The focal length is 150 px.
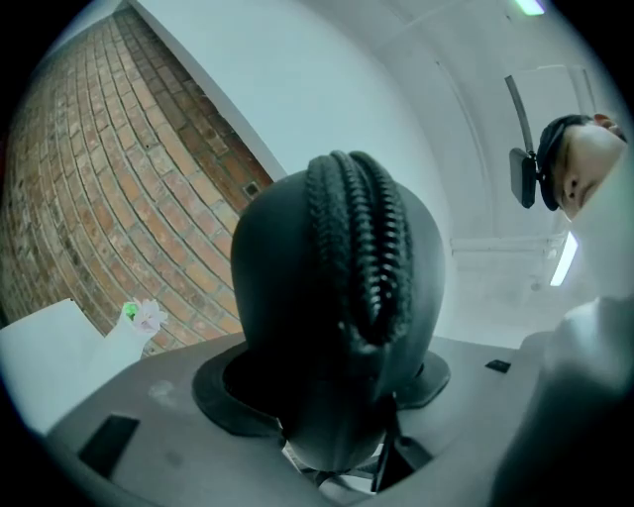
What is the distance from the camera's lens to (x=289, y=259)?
0.064 meters

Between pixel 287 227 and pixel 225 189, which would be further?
pixel 225 189

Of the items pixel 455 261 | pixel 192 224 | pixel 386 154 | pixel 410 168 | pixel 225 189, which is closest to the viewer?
pixel 192 224

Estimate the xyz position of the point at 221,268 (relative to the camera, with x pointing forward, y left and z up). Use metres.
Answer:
(0.395, 0.291, -0.049)

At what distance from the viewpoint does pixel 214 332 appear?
373 millimetres

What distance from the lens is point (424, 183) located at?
922 millimetres

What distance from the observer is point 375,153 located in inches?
22.50

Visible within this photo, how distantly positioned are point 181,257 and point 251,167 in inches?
13.80

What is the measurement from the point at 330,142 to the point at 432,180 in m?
1.176

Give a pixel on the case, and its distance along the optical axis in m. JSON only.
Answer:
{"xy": [288, 298], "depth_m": 0.063}

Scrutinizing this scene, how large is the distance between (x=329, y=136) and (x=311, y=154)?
0.405 ft

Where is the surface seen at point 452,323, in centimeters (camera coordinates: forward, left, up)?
(175.0, -205.4, -110.9)

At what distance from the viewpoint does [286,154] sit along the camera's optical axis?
0.354m

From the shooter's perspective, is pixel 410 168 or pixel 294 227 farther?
pixel 410 168

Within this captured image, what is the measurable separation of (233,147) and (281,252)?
548 millimetres

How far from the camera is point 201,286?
0.360 metres

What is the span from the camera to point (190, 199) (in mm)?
339

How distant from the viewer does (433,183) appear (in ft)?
3.523
